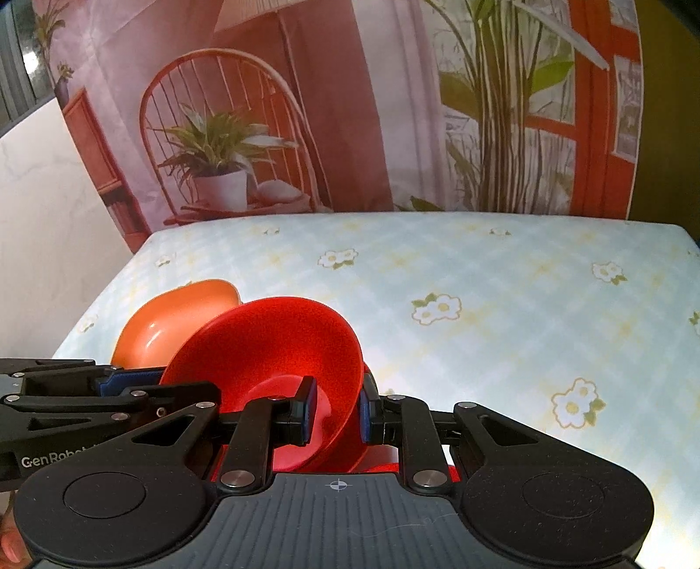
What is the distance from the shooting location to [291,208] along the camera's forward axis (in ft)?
1.90

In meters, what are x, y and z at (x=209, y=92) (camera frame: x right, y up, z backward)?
(-0.214, 0.368, -0.441)

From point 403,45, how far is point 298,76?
0.524 ft

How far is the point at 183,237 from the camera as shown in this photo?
1.773ft

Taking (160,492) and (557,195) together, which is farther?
(557,195)

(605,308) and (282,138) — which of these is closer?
(605,308)

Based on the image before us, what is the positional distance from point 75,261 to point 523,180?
126.3 centimetres

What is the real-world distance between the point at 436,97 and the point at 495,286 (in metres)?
0.27

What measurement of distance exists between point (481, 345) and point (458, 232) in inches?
6.72

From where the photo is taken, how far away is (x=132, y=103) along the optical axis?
1.611 feet

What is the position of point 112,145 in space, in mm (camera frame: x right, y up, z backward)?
(-547, 398, -593)

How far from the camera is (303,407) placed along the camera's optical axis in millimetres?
101

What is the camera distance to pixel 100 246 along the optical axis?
0.93 meters

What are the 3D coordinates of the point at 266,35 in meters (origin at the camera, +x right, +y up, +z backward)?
(-0.099, 0.396, -0.345)

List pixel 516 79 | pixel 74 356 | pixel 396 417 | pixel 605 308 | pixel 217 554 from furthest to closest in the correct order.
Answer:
pixel 74 356
pixel 516 79
pixel 605 308
pixel 396 417
pixel 217 554

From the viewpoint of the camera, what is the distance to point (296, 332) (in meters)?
0.18

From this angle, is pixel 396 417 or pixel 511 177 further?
pixel 511 177

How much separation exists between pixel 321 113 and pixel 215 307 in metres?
0.33

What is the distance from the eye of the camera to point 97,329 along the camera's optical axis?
1.287 feet

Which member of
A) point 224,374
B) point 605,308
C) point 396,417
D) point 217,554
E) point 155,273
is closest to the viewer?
point 217,554

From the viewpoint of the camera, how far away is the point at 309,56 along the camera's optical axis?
1.178ft

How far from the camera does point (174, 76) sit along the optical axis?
42.8 cm

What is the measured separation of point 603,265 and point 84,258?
1.33m
